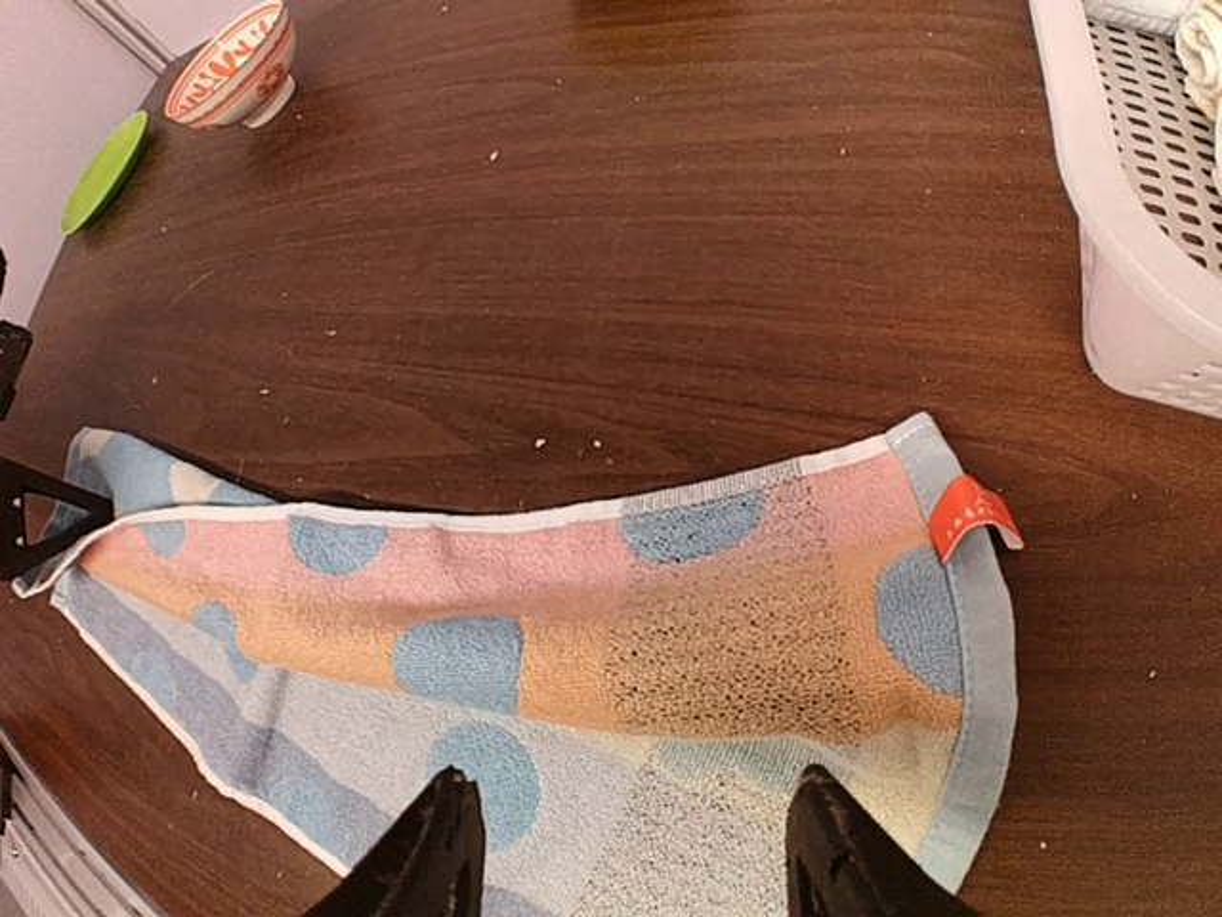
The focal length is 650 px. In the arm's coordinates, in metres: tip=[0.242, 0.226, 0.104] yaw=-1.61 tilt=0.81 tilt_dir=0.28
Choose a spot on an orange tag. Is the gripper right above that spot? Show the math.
Orange tag: at (969, 507)
Spot straight below the gripper: (731, 743)
Error right in the image ≈ 0.074 m
Error up in the image ≈ 0.061 m
Image right, in the arm's axes = (cos(yaw), sin(yaw)) = (cos(-1.61), sin(-1.61)) = (-0.039, -0.999)
Image up, in the arm's axes = (-sin(yaw), cos(yaw)) = (0.999, -0.039)
Move = error right × image right + error up × image up = 0.074 × (-0.039, -0.999) + 0.061 × (0.999, -0.039) = (0.058, -0.076) m
Target = tip + move = (0.242, 0.226) + (0.058, -0.076) = (0.300, 0.150) m
Distance to move = √(0.058² + (-0.076)²) = 0.096 m
Lined up (within 0.02 m)? 0.096 ≥ 0.02, so no
